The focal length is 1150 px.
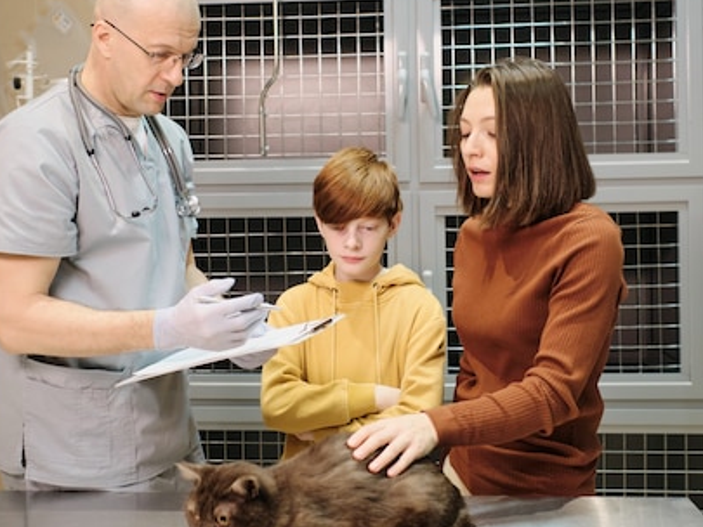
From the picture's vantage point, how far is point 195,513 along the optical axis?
1.40 metres

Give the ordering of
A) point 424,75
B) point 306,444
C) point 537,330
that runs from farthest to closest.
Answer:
point 424,75 → point 306,444 → point 537,330

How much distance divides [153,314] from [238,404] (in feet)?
3.80

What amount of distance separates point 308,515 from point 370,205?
0.90 m

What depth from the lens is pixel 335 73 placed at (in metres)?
2.88

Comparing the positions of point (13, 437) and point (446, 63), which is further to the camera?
point (446, 63)

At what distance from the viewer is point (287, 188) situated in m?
2.83

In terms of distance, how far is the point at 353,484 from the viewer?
1463mm

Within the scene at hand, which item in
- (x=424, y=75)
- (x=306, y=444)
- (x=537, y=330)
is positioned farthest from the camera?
(x=424, y=75)

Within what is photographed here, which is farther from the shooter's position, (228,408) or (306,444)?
(228,408)

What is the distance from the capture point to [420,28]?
2.77 metres

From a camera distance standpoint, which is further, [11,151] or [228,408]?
[228,408]

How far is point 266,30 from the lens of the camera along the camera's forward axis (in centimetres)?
286

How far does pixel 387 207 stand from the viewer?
87.8 inches

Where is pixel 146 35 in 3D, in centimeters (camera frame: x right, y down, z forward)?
(-33, -37, 185)

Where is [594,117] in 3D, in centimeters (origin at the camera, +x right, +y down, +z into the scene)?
(60, -37, 288)

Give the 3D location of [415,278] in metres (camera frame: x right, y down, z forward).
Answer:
(0.13, 0.03, 2.31)

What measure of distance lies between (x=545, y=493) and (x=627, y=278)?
124 centimetres

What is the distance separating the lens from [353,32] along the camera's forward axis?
286 centimetres

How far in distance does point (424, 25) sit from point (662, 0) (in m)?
0.59

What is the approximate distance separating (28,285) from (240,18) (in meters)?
1.29

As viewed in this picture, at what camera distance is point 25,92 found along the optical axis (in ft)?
10.9

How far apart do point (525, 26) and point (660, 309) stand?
2.54 ft
